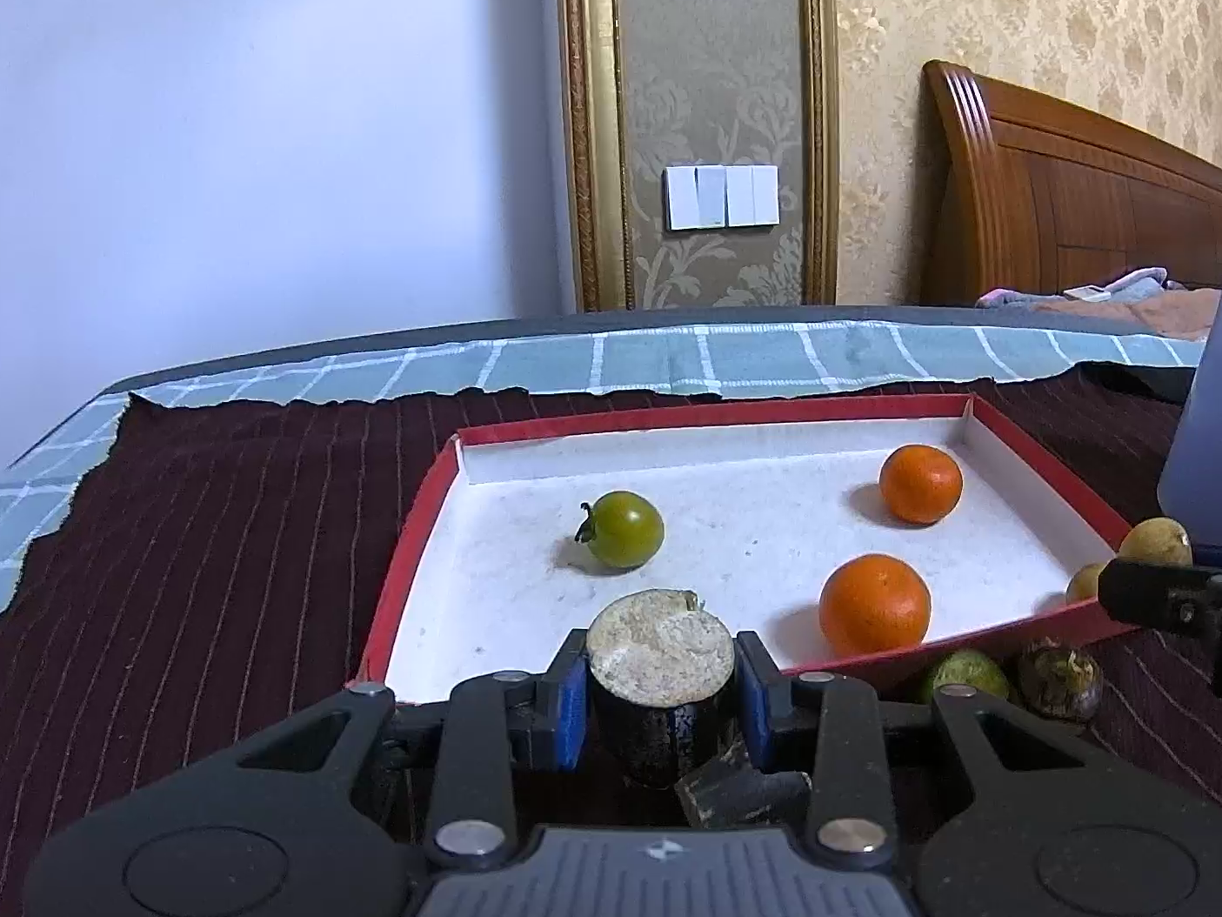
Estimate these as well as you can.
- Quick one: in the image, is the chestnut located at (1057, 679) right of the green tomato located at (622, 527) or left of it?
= right
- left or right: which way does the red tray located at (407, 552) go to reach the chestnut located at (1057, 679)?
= right
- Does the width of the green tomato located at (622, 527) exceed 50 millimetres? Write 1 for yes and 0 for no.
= 0
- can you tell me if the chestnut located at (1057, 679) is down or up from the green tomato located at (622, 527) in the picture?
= down
